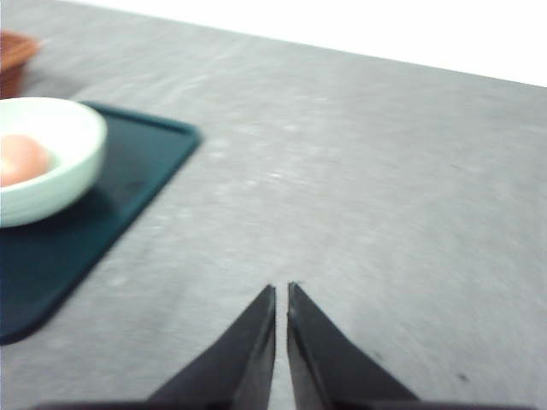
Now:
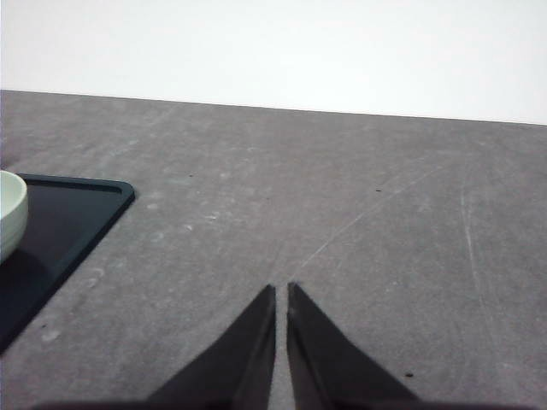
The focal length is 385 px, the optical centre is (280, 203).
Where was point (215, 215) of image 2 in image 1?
[279, 173]
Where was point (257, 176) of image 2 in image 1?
[324, 133]
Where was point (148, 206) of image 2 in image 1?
[213, 154]
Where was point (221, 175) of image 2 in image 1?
[288, 128]
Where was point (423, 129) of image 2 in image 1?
[513, 96]
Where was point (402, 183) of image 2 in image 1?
[481, 160]
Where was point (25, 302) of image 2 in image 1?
[97, 242]
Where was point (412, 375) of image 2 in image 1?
[465, 377]
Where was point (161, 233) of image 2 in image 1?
[224, 186]
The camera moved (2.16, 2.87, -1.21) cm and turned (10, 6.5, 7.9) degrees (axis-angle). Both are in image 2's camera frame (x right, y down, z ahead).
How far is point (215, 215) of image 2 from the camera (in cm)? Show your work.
In image 1: (279, 173)
Lens distortion: small
With the camera's turn undone = (279, 173) rotated by (-10, -6.5, -7.9) degrees = (236, 244)
Parallax in y = 244 - 215 = 29 px
Pixels from centre = 244 - 203 = 41 px
Depth = (focal length × move down - pixels from centre × move ahead) / parallax = (385 × 2.87 - 41 × (-1.21)) / 29 = (1104.95 - (-49.61)) / 29 = 1154.56 / 29 = 39.8 cm
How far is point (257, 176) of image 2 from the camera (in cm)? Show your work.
In image 1: (324, 133)
Lens distortion: small
With the camera's turn undone = (324, 133) rotated by (-10, -6.5, -7.9) degrees = (275, 199)
Parallax in y = 199 - 176 = 23 px
Pixels from centre = 199 - 203 = -4 px
Depth = (focal length × move down - pixels from centre × move ahead) / parallax = (385 × 2.87 - (-4) × (-1.21)) / 23 = (1104.95 - 4.84) / 23 = 1100.11 / 23 = 47.8 cm
